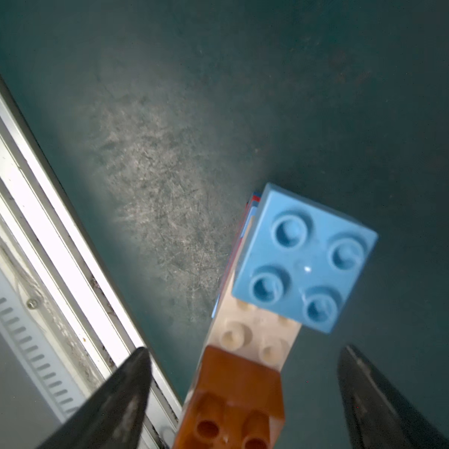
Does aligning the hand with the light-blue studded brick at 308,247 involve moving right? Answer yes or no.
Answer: yes
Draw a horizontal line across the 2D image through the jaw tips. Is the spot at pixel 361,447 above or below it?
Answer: below
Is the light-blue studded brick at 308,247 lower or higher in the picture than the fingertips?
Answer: higher
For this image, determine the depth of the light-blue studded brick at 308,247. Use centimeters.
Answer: 7.5 cm
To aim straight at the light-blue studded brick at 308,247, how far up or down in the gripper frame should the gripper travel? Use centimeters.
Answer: 4.8 cm up
